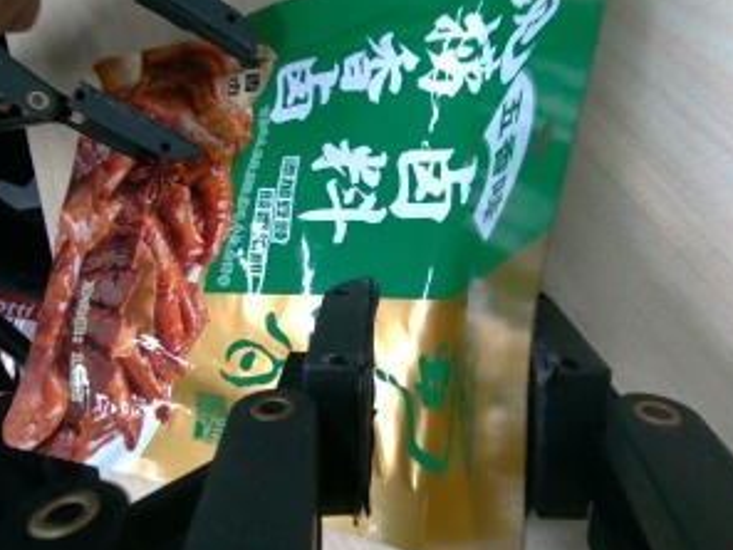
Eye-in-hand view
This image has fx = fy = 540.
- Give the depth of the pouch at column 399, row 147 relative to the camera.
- Estimated at 5.7 in.
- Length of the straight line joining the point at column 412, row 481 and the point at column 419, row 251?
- Roughly 2.2 in.
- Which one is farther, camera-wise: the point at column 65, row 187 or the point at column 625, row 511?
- The point at column 65, row 187 is farther.
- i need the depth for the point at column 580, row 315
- I'd estimate 4.7 in.
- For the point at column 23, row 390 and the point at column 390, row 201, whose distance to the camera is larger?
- I think the point at column 23, row 390.
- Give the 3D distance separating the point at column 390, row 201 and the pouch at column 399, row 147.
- My estimate is 0.6 in.
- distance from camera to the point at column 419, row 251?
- Approximately 5.4 in.
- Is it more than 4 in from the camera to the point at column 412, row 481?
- yes
